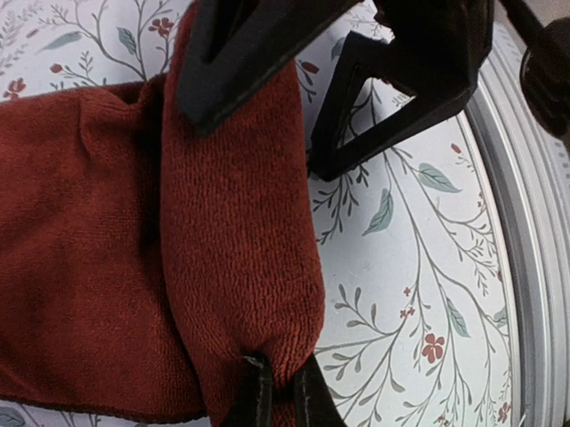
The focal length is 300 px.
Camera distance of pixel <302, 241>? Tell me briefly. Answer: Looking through the camera, pixel <302, 241> is about 8.8 centimetres away.
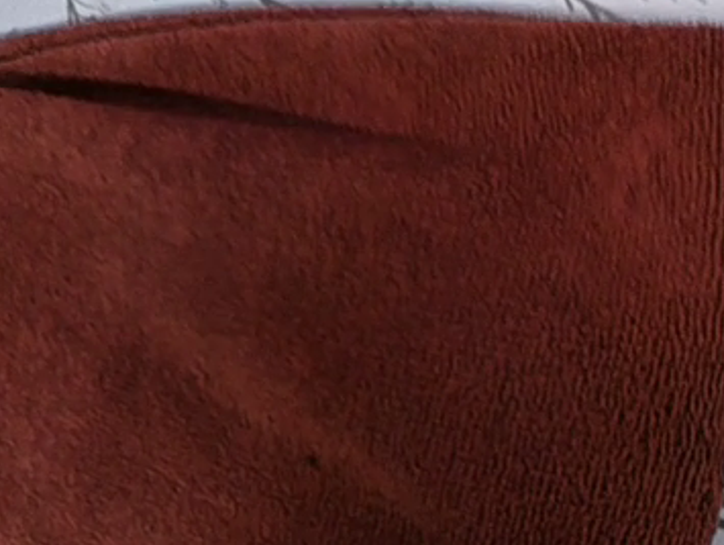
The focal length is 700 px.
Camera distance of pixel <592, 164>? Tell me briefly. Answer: Looking through the camera, pixel <592, 164> is about 10.2 centimetres away.
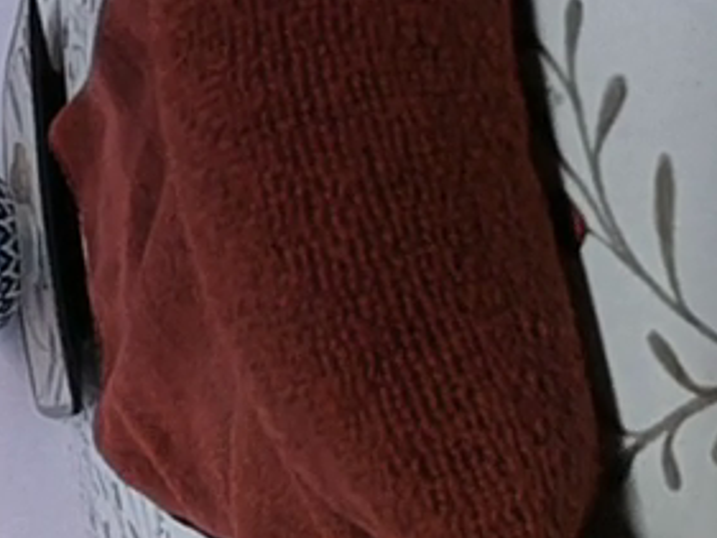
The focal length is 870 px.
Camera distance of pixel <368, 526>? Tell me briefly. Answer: Looking through the camera, pixel <368, 526> is about 8.4 centimetres away.
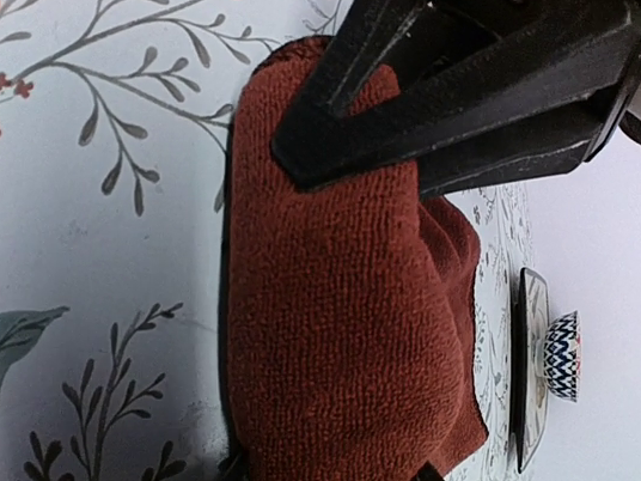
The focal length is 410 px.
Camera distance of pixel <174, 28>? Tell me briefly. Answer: Looking through the camera, pixel <174, 28> is about 9.3 centimetres away.
